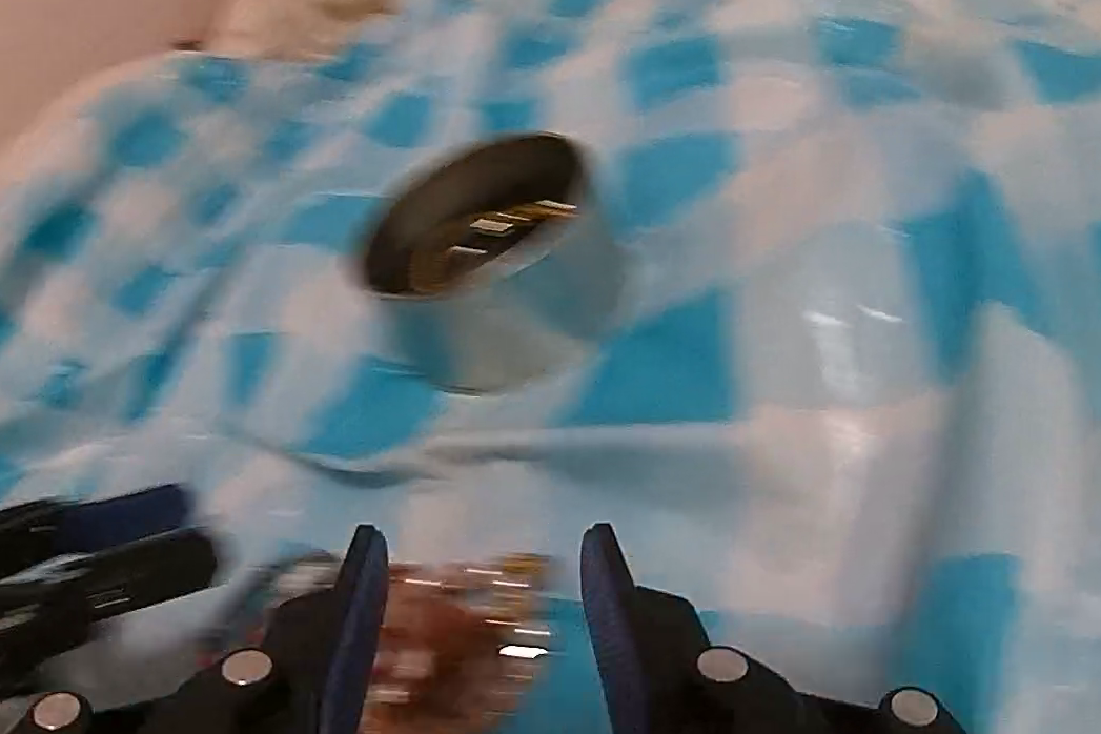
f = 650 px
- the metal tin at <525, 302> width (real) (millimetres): 79
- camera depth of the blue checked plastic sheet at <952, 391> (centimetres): 12.5
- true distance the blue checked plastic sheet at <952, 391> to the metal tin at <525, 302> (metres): 0.130
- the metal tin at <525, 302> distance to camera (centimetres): 20.5
